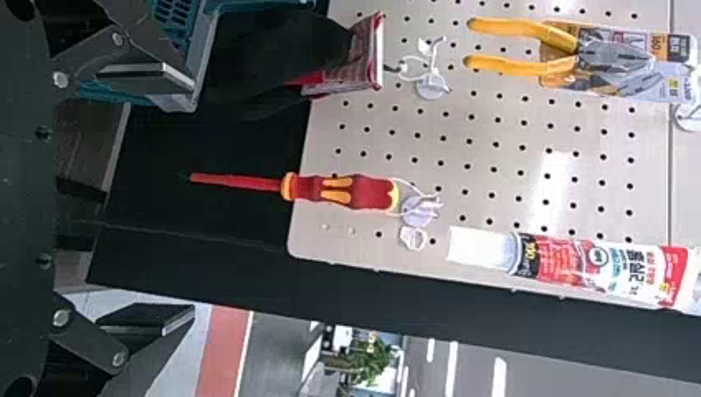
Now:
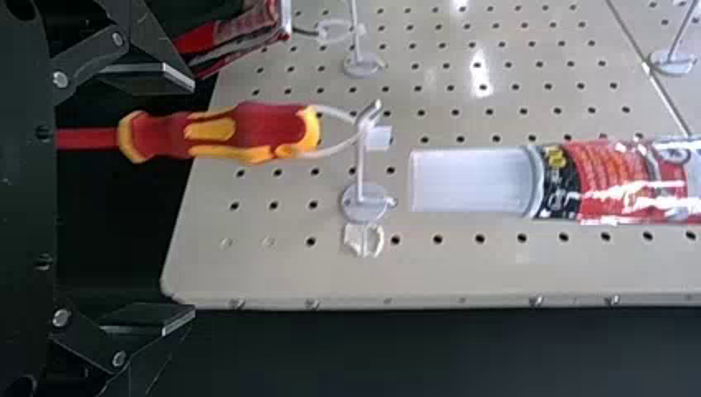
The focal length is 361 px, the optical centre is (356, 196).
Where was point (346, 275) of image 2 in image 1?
[398, 259]
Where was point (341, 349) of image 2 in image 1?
[388, 294]
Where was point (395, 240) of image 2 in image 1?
[433, 241]
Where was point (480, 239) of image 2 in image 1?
hidden
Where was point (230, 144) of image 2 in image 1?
[347, 205]
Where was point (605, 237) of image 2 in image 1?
hidden
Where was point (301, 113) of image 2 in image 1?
[390, 193]
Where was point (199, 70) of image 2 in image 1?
[309, 98]
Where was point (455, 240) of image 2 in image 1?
hidden
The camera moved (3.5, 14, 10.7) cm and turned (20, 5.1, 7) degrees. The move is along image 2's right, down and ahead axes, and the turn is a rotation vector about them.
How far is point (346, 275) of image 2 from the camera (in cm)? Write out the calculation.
Same point in image 1: (398, 259)
Lens distortion: small
Corrected for the turn = (398, 259) rotated by (-20, -5.1, -7) degrees = (385, 397)
Disparity in y = 397 - 275 = 122 px
Pixels from centre = 397 - 196 = 201 px
Depth = (focal length * move down - pixels from centre * move ahead) / disparity = (361 * 14 - 201 * 10.7) / 122 = (5054 - 2150.7) / 122 = 2903.3 / 122 = 23.8 cm
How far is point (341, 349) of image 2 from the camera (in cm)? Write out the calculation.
Same point in image 1: (388, 294)
Lens distortion: small
Corrected for the turn = (388, 294) rotated by (-20, -5.1, -7) degrees = (381, 445)
Disparity in y = 445 - 349 = 96 px
Pixels from centre = 445 - 196 = 249 px
Depth = (focal length * move down - pixels from centre * move ahead) / disparity = (361 * 14 - 249 * 10.7) / 96 = (5054 - 2664.3) / 96 = 2389.7 / 96 = 24.9 cm
